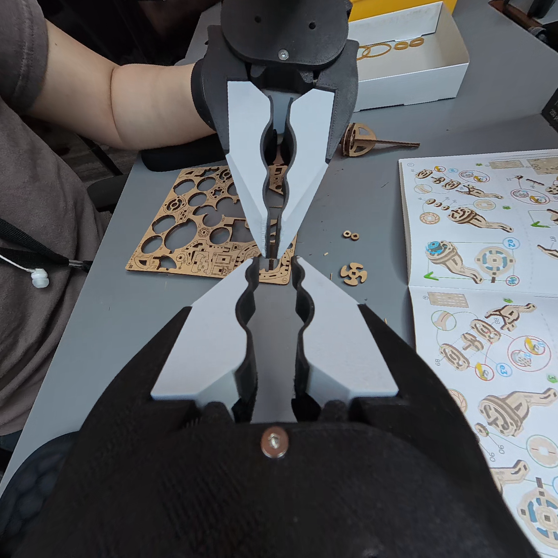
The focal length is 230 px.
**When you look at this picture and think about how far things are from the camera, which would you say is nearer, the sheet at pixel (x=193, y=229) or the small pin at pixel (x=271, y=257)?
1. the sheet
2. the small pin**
2

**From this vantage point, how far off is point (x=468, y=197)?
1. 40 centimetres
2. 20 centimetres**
2

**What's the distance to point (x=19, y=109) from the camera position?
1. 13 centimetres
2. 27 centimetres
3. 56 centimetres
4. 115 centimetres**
2

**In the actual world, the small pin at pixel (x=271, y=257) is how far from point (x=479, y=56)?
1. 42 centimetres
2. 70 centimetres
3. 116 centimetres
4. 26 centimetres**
1

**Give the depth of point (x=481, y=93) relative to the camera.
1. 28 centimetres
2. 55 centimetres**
1

